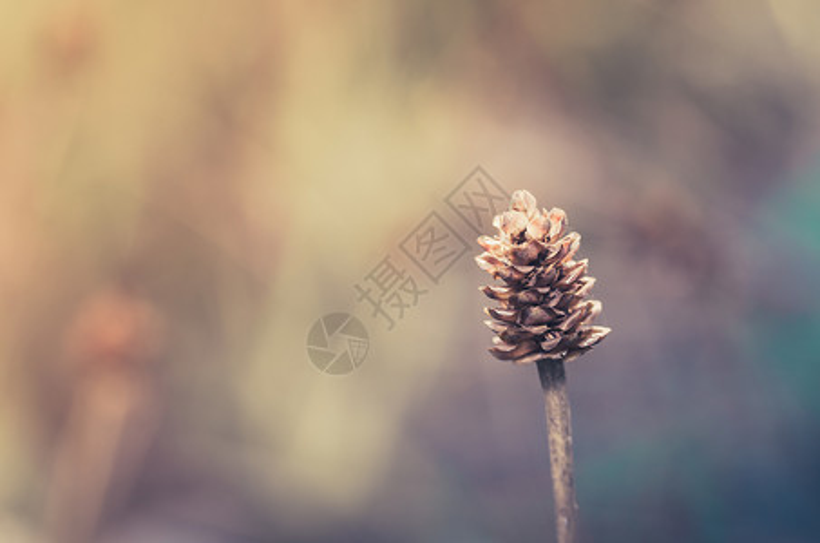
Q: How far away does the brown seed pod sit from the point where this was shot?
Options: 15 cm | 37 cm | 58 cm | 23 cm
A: 15 cm
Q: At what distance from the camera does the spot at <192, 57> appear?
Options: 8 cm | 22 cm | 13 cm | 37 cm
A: 22 cm
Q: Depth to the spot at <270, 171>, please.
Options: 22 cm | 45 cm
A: 22 cm
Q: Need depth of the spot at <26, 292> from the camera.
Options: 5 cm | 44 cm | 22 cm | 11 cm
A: 22 cm
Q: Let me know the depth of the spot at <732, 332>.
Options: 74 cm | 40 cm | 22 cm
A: 22 cm
